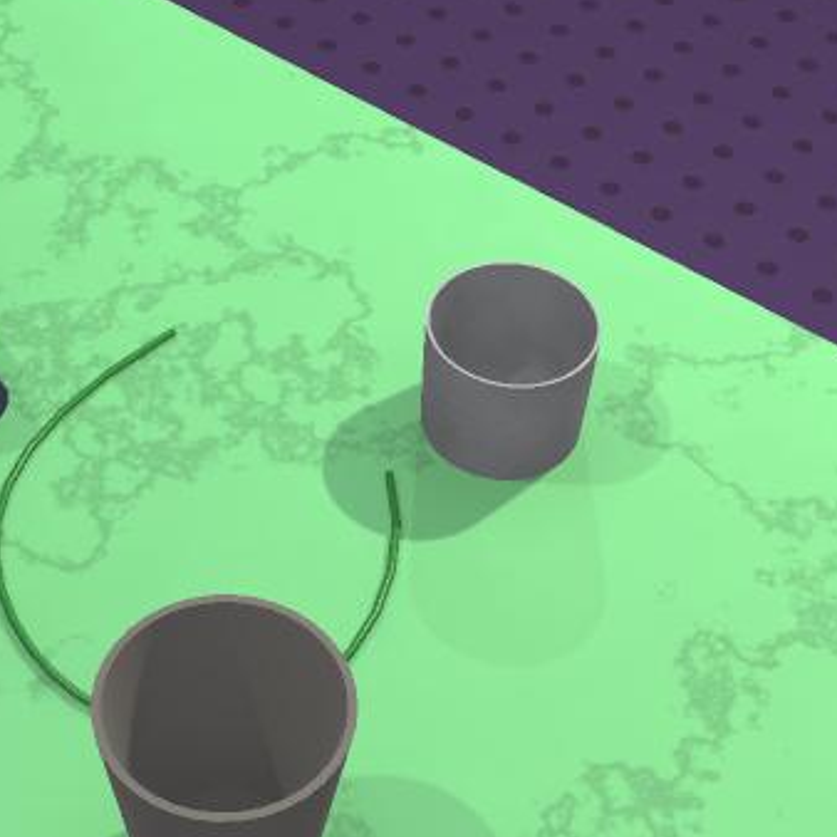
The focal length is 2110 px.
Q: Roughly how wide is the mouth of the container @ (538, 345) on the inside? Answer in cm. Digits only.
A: 7
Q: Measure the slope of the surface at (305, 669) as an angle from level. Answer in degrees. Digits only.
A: 82
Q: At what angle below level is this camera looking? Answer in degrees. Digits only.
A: 49
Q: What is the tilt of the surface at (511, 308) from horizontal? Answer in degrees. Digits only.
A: 89
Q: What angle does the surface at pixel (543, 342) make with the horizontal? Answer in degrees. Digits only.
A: 88
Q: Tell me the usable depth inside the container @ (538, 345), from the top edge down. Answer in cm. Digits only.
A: 5
